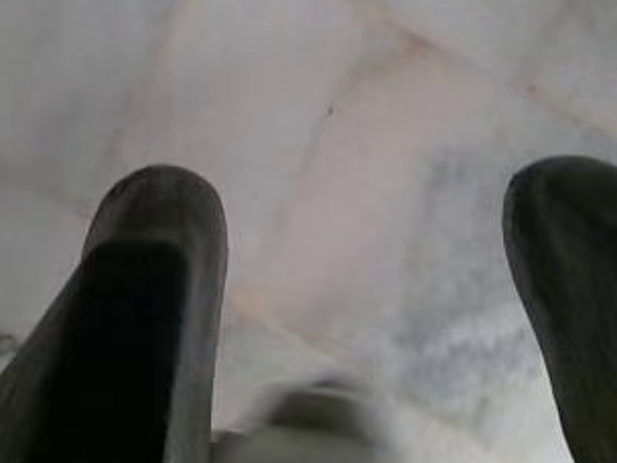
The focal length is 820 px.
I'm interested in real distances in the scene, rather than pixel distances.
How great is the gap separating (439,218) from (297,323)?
5.41 inches

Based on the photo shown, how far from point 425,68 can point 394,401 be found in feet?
0.851

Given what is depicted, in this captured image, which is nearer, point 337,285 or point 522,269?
point 522,269

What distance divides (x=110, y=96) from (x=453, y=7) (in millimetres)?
286

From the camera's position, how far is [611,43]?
64.9cm

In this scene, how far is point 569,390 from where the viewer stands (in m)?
0.088

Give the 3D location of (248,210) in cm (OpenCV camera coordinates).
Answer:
(-4.8, -1.7, 65.2)

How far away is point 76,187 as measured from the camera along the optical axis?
65.5cm

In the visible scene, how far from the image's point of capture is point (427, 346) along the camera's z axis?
0.647m

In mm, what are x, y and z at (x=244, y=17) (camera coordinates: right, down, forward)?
(-52, -174, 654)

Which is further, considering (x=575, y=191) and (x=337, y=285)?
(x=337, y=285)

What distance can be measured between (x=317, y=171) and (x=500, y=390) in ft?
0.708

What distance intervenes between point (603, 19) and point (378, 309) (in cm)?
28.8

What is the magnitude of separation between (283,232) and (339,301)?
0.069 m

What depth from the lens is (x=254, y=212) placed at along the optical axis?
65.2 centimetres

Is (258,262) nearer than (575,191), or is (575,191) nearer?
(575,191)

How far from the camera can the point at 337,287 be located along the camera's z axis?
64.9 cm

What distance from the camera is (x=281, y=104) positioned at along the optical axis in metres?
0.653

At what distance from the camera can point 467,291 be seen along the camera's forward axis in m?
0.646

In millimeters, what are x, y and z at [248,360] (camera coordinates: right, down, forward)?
(-48, 100, 651)

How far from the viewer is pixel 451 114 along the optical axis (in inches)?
25.59
